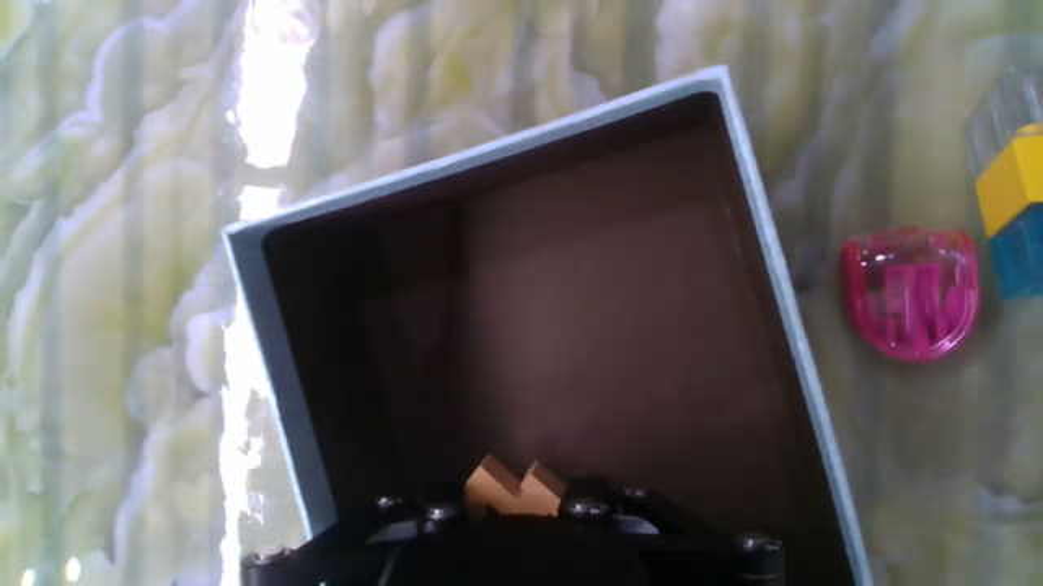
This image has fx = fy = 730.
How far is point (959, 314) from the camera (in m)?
0.23
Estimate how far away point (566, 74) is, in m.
0.26
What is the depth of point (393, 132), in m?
0.28
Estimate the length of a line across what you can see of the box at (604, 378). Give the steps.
Actual span ~ 14.5 cm
Opposite edges: (291, 468), (799, 323)
Span in pixels = sqrt((799 - 291)**2 + (468 - 323)**2) = 528 px
